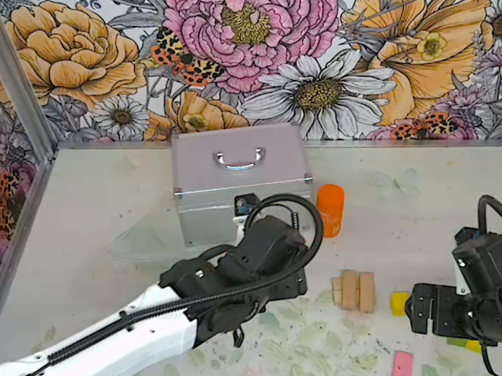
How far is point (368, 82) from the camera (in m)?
1.149
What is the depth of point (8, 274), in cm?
107.6
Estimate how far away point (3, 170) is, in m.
1.097
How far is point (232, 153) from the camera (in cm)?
99.5
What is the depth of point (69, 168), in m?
1.192
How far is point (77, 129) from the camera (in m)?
1.253
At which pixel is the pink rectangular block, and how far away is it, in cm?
(402, 365), 90.7 cm
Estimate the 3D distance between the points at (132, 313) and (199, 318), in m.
0.066
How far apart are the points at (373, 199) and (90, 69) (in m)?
0.658
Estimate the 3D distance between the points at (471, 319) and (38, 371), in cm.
48.3
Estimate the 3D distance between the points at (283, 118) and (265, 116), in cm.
4.4
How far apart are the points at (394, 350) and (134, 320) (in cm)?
56.6
